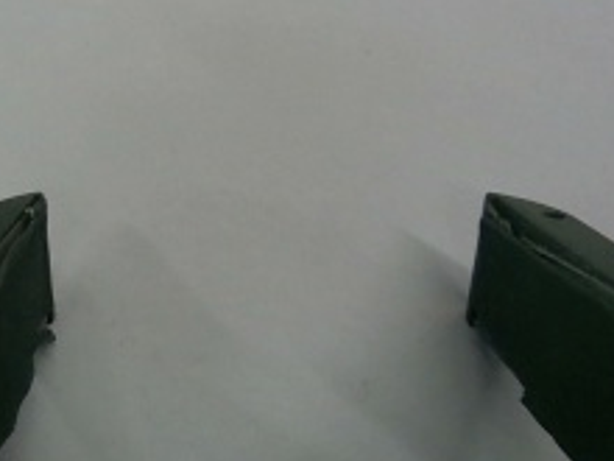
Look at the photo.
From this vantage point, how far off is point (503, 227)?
8.5 centimeters

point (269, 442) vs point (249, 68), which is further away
point (249, 68)

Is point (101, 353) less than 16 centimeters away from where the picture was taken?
yes

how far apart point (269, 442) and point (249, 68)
7.7 centimeters

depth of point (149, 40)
13.1 centimeters

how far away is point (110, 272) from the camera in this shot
10.6 centimeters

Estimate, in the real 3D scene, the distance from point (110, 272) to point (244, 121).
4.2 centimeters

